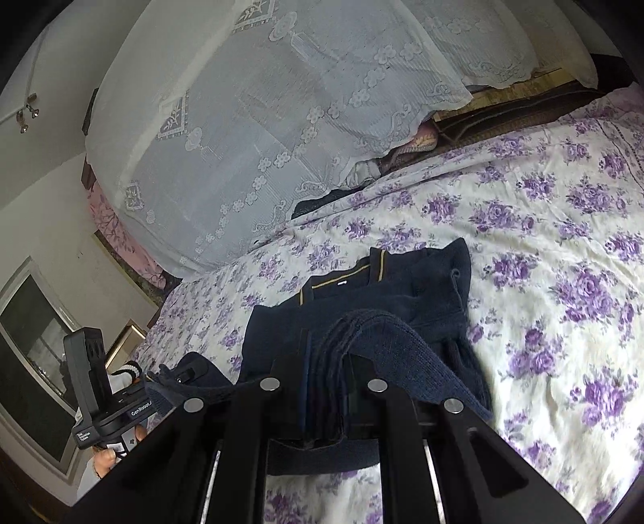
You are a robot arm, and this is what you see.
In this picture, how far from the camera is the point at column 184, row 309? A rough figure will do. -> 88 cm
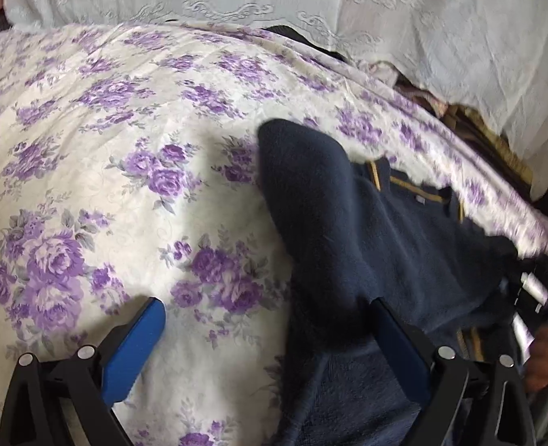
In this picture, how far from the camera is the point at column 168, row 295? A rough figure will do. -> 10 cm
